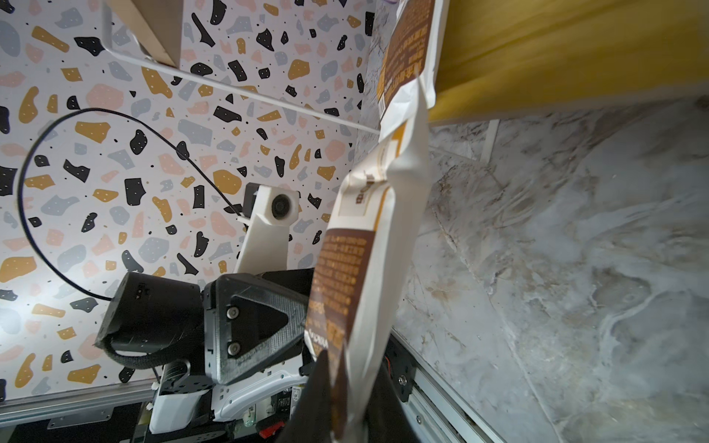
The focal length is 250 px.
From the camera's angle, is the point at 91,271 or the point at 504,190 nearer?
the point at 504,190

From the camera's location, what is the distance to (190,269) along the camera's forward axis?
0.61m

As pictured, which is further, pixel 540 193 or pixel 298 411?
pixel 540 193

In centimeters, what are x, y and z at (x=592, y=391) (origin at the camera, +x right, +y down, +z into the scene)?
(20.2, 13.3, 20.6)

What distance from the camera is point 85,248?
20.76 inches

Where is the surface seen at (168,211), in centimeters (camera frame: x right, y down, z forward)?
(-42.2, -1.9, 57.7)

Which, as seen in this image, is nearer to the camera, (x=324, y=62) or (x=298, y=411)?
(x=298, y=411)

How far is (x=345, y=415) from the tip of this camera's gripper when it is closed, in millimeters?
30

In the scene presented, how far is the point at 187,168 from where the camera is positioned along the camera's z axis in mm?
578

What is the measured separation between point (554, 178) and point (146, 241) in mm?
747

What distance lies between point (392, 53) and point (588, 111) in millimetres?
196

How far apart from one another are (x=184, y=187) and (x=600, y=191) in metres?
0.71

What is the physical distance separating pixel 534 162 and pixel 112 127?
2.440 feet

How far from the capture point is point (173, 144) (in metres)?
0.56

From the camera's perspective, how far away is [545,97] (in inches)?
4.34

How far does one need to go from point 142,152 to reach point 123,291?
479 millimetres

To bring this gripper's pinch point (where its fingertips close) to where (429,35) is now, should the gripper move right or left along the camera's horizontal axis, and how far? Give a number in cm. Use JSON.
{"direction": "right", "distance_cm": 4.3}

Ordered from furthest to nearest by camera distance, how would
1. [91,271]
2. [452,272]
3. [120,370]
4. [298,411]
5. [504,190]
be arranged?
[120,370] > [91,271] > [452,272] > [504,190] > [298,411]

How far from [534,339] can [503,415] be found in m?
0.09

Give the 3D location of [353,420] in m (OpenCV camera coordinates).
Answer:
(0.001, 0.049, 0.065)

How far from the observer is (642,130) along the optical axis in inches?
7.62

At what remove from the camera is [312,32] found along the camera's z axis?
2.078 ft

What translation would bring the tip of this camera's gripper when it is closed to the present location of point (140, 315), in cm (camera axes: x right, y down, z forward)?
(-16.6, 2.0, 10.1)

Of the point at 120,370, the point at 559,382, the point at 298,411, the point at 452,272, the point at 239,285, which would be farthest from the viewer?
the point at 120,370

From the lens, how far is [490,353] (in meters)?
0.28

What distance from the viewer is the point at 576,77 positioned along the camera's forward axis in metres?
0.10

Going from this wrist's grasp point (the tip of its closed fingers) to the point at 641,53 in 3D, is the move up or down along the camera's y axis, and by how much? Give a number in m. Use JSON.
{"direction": "up", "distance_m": 0.104}
